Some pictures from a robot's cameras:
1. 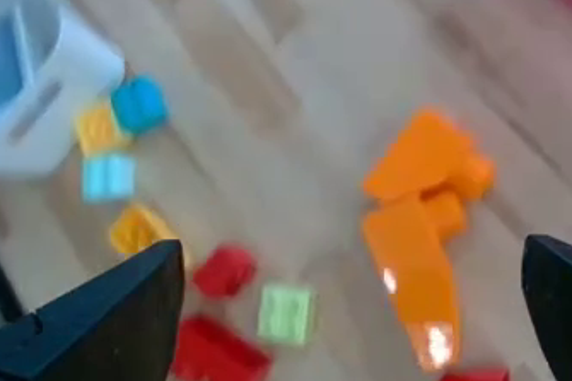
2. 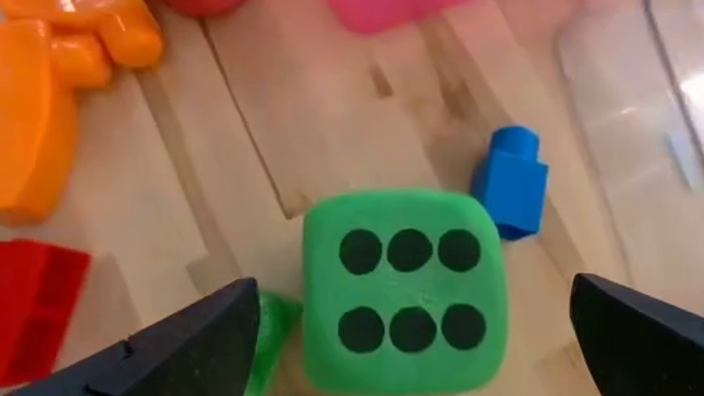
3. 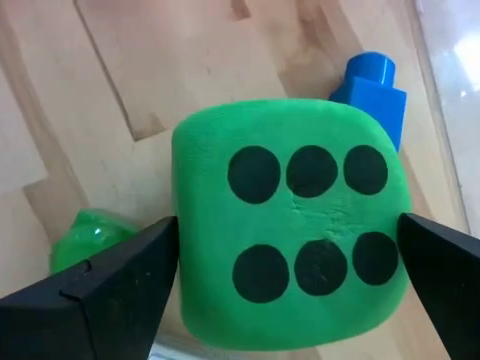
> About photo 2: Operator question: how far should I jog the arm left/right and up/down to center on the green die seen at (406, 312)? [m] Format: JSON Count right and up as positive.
{"right_m": -0.002, "up_m": -0.037}
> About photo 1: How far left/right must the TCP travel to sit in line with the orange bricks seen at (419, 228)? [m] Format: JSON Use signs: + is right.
{"right_m": 0.049}
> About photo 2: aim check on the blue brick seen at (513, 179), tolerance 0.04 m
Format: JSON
{"estimate": false}
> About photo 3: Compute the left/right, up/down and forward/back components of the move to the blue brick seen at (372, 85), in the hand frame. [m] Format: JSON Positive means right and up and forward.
{"right_m": 0.042, "up_m": 0.043, "forward_m": 0.073}
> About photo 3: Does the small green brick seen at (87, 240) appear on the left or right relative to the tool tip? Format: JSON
{"estimate": "left"}
